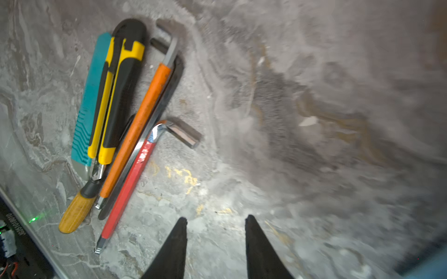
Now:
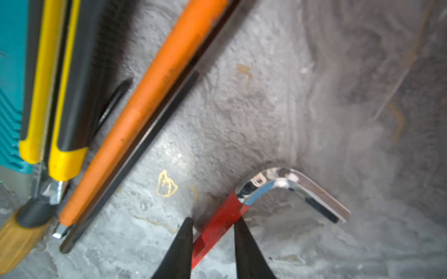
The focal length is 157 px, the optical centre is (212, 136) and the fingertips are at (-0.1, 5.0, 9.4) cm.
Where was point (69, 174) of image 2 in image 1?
[106, 161]
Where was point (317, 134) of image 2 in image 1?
[222, 126]
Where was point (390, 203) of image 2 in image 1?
[272, 161]
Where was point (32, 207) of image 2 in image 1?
[89, 184]
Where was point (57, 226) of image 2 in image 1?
[98, 199]
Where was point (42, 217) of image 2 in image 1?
[93, 191]
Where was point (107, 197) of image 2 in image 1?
[123, 177]
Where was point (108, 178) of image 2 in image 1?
[124, 164]
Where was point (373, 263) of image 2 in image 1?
[279, 207]
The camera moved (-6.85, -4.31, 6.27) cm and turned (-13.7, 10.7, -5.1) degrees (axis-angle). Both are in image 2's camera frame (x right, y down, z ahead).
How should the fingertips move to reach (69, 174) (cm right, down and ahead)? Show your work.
Same point in image 1: (106, 161)
Lens distortion: small
Corrected for the turn = (106, 161) rotated by (13.7, -10.7, 5.1) degrees = (56, 112)
Disparity in y = 112 - 174 = -62 px
Pixels from centre = 112 - 136 = -24 px
Depth = (focal length * move down - pixels from centre * move ahead) / disparity = (157 * (-4.31) - (-24) * 6.27) / (-62) = (-676.67 - (-150.48)) / (-62) = -526.19 / (-62) = 8.5 cm
Right of the camera = (x - centre x) * depth / focal length = (69 - 212) * 8.5 / 157 = -7.7 cm
Down from the camera = (y - centre y) * depth / focal length = (174 - 136) * 8.5 / 157 = 2.1 cm
From the fingertips = (right, down, depth) - fingertips = (-7.7, 2.1, 8.5) - (-0.1, 5.0, 9.4) = (-7.6, -2.9, -0.9) cm
If I closed now, would that point be between the fingertips? no
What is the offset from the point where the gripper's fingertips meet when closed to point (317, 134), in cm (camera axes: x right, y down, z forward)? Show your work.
Same point in image 1: (222, 126)
Lens distortion: small
Corrected for the turn = (222, 126) rotated by (13.7, -10.7, 5.1) degrees = (195, 86)
Disparity in x = 195 - 317 = -122 px
Pixels from centre = 195 - 212 = -17 px
Depth = (focal length * move right - pixels from centre * move ahead) / disparity = (157 * (-6.85) - (-17) * 6.27) / (-122) = (-1075.45 - (-106.59)) / (-122) = -968.86 / (-122) = 7.9 cm
Right of the camera = (x - centre x) * depth / focal length = (317 - 212) * 7.9 / 157 = 5.3 cm
Down from the camera = (y - centre y) * depth / focal length = (134 - 136) * 7.9 / 157 = -0.1 cm
From the fingertips = (right, down, depth) - fingertips = (5.3, -0.1, 7.9) - (-0.1, 5.0, 9.4) = (5.4, -5.1, -1.5) cm
If I closed now, would that point be between the fingertips? no
